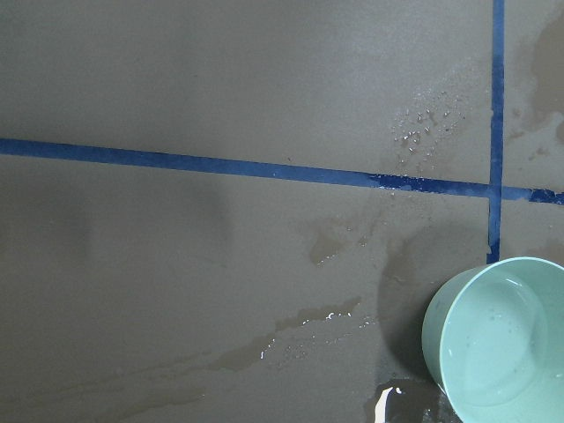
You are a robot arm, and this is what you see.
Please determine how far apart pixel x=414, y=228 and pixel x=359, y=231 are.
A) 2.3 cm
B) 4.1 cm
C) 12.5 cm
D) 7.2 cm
B) 4.1 cm
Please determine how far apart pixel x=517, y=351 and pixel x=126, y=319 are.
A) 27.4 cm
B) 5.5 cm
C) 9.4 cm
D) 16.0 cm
A) 27.4 cm
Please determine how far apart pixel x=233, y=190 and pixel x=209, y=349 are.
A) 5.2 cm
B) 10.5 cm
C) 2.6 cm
B) 10.5 cm
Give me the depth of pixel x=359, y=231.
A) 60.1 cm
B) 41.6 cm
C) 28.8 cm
C) 28.8 cm
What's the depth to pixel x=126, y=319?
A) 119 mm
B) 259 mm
B) 259 mm
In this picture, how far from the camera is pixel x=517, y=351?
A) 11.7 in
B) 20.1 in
A) 11.7 in
